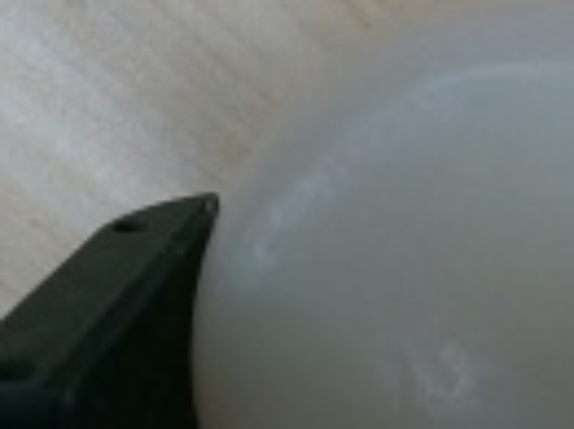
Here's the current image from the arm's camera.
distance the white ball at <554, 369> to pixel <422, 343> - 1.0 centimetres
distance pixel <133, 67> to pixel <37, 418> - 5.4 centimetres
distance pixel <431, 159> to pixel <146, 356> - 2.8 centimetres
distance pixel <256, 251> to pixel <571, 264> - 2.5 centimetres
